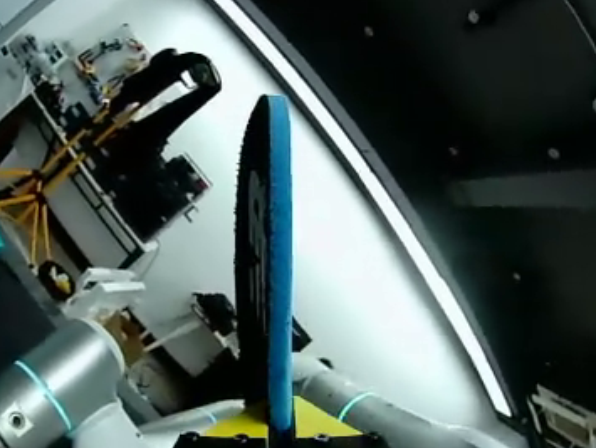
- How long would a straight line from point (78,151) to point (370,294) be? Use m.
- 2.897 m
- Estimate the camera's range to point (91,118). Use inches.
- 91.3 in
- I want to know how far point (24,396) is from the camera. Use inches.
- 9.4 in
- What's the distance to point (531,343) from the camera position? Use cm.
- 334.9 cm
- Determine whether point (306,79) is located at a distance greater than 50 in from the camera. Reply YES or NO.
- YES
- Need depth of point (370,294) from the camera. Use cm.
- 340.2 cm
